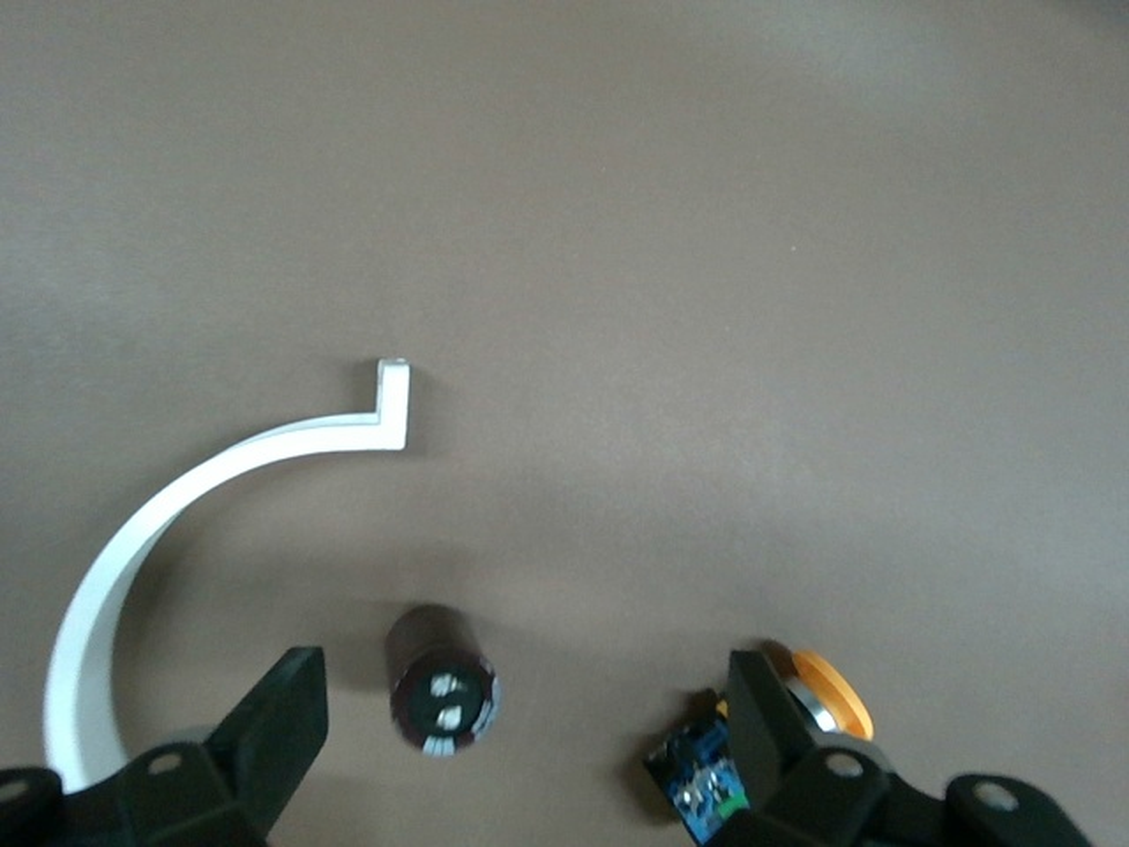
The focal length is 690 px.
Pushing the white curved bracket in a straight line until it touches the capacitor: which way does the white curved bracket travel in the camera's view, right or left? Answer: right
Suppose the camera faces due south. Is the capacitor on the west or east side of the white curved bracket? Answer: west
